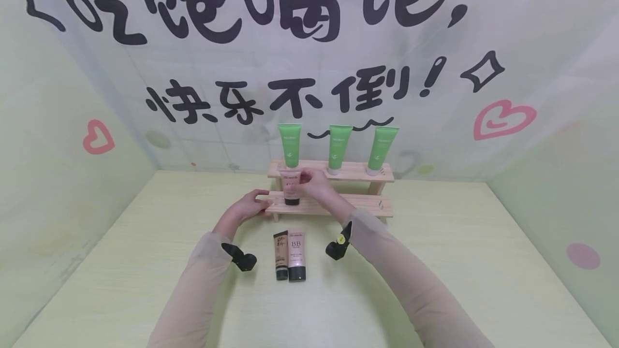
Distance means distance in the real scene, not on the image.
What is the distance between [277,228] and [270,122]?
10.98 inches

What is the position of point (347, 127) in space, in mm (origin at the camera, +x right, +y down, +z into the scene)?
(74, -100, 447)

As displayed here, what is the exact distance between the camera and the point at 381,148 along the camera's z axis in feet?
1.524

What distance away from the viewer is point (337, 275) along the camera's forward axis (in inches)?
17.91

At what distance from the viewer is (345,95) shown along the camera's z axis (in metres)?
0.453

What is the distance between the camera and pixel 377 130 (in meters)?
0.436

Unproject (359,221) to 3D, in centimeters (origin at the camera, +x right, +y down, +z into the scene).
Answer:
(7.7, 8.6, 35.6)

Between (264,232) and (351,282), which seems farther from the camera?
(264,232)

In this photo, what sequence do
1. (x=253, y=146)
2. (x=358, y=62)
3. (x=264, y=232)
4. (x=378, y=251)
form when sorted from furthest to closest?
1. (x=253, y=146)
2. (x=264, y=232)
3. (x=358, y=62)
4. (x=378, y=251)

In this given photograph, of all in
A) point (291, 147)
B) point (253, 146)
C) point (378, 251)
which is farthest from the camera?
point (253, 146)

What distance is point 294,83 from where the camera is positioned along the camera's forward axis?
0.438 m

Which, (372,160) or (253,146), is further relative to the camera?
(253,146)

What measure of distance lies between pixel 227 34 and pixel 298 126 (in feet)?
0.672

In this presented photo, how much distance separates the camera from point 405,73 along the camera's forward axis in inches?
16.99

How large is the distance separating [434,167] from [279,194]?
0.424m

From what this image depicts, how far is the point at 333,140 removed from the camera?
45.6 cm

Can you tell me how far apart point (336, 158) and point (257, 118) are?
0.207m

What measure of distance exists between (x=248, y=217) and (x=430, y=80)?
473 millimetres

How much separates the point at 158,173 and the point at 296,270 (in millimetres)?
517

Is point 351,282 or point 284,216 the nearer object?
point 351,282

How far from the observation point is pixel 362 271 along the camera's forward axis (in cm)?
45.6

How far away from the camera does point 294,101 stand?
1.545 feet

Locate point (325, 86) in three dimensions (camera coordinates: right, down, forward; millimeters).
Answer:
(29, -187, 440)
